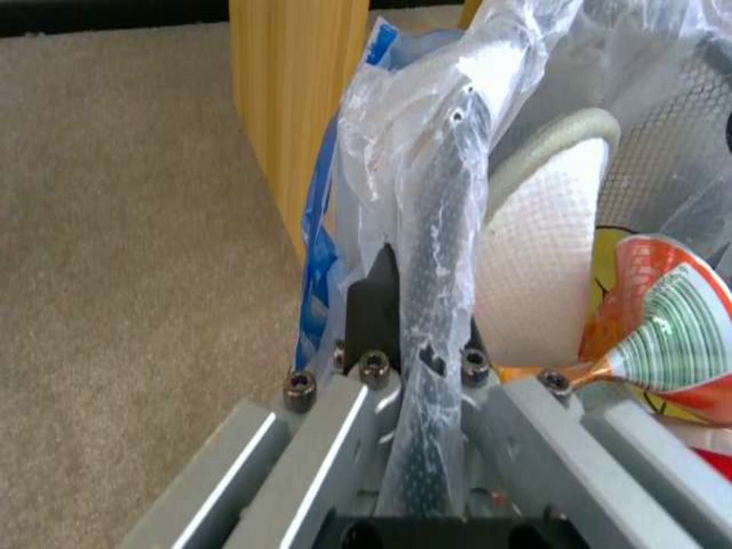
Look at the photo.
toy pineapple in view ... NO
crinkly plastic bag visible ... YES
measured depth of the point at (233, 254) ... 21.8 inches
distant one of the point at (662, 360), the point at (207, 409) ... The point at (207, 409)
